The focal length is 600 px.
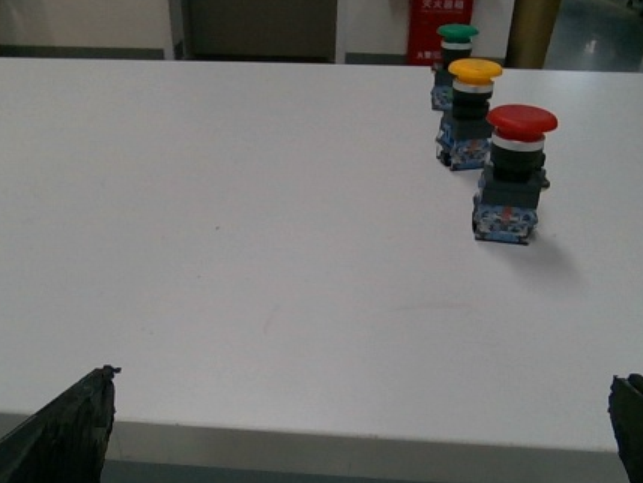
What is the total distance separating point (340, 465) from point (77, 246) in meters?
0.215

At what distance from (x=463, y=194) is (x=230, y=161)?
18.4 cm

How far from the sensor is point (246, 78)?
694 mm

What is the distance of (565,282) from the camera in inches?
13.16

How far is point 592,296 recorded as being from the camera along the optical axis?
1.061 feet

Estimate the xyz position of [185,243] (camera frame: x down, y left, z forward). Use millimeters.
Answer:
(1, 84, 366)

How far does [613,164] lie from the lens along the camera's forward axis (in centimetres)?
48.7

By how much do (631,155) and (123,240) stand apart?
0.412 meters

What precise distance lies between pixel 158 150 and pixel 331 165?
14.8 cm

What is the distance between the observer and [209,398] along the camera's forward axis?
0.253m

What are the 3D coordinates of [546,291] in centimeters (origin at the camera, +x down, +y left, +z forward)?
(2.7, -12.2, 32.7)

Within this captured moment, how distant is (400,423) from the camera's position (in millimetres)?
244

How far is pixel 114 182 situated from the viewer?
441 millimetres

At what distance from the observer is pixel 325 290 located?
32.5 centimetres

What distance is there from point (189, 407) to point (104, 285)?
109mm

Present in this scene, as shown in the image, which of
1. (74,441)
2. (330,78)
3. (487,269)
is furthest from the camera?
(330,78)

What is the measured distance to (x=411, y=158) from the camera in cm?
48.9

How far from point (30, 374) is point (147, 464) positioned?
0.224 feet

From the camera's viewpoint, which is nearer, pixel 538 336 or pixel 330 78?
pixel 538 336

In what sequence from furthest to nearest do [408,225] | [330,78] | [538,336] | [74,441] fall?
[330,78], [408,225], [538,336], [74,441]

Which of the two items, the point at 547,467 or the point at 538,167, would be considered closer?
the point at 547,467

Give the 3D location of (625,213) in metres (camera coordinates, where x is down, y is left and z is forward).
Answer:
(-0.019, -0.206, 0.409)

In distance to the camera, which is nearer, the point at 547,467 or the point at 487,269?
the point at 547,467
